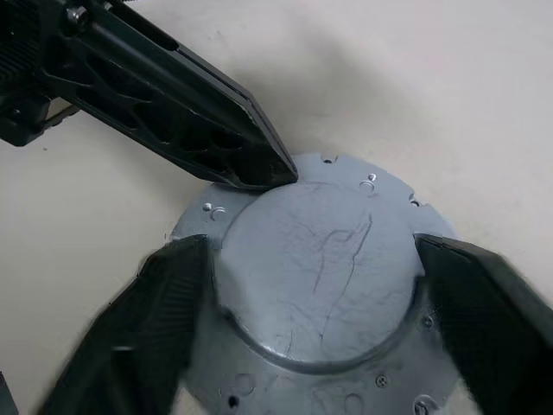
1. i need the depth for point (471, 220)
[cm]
Roughly 14.5 centimetres.
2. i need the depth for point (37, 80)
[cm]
Roughly 8.6 centimetres.
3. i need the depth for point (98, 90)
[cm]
Roughly 8.5 centimetres.
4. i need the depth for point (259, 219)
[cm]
Roughly 10.0 centimetres.
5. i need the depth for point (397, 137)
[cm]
Roughly 16.7 centimetres.
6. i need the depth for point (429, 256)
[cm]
Roughly 9.0 centimetres.
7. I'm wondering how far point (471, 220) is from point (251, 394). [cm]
It comes to 11.8 centimetres.
